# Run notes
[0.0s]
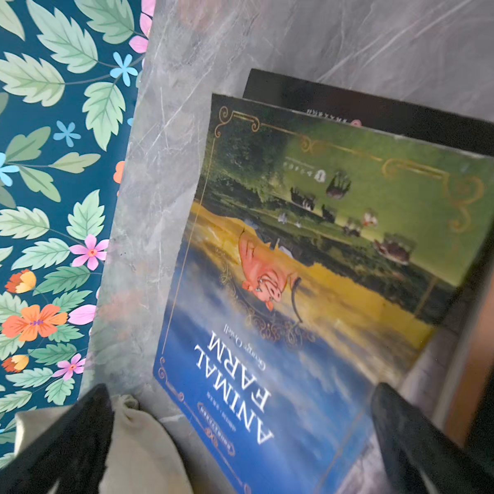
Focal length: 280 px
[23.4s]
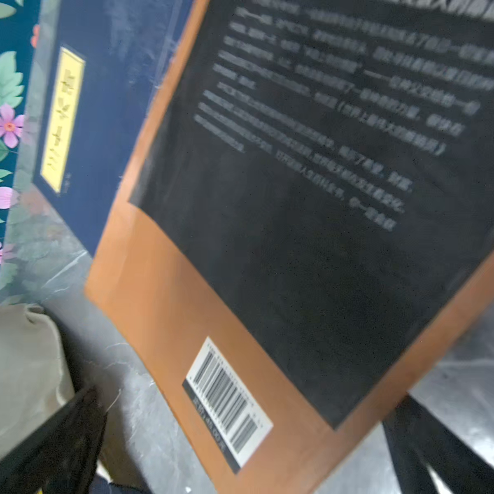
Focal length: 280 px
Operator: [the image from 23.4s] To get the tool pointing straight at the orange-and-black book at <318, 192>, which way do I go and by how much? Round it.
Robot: Adjust 3 cm right and 6 cm up.
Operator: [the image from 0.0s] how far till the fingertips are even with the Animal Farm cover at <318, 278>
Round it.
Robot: Something like 5 cm.
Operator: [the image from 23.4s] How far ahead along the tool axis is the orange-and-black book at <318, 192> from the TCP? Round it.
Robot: 3 cm from the fingertips.
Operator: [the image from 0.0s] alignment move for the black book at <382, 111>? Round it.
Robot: 7 cm right and 8 cm up should do it.
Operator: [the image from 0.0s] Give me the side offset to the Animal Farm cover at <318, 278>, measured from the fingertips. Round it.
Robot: 4 cm right to line up with the Animal Farm cover at <318, 278>.
